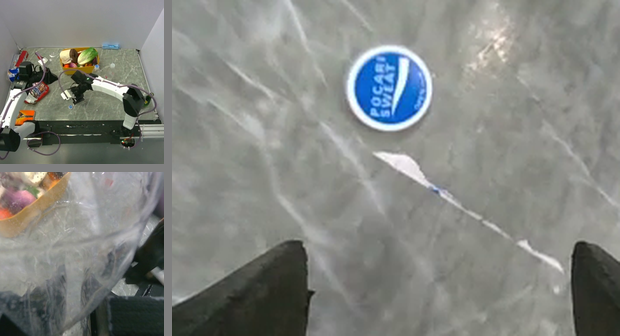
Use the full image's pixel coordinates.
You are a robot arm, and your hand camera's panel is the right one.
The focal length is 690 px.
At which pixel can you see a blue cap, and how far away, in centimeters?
[391, 87], 23.3 centimeters

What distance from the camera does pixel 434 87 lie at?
24.9 cm

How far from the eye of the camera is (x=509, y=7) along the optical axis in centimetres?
24.5

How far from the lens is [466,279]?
0.864 ft

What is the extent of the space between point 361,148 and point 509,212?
0.201 feet

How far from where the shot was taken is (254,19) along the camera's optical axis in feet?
0.789

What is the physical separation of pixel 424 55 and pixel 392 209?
0.190 ft

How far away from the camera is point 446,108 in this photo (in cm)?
25.0

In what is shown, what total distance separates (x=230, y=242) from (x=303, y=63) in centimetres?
7.0

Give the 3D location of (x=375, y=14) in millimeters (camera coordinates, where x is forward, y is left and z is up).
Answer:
(243, 7, 54)

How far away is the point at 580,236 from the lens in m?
0.263

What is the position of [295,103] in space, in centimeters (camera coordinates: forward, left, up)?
(24.6, 3.5, 2.3)

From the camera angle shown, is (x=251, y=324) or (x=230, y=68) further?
(x=230, y=68)

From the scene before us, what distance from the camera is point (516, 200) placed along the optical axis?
0.259 m

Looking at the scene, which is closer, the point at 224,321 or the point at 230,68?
the point at 224,321

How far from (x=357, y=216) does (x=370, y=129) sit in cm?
3.3

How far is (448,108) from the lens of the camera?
25.0 cm

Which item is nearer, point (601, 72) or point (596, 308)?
point (596, 308)
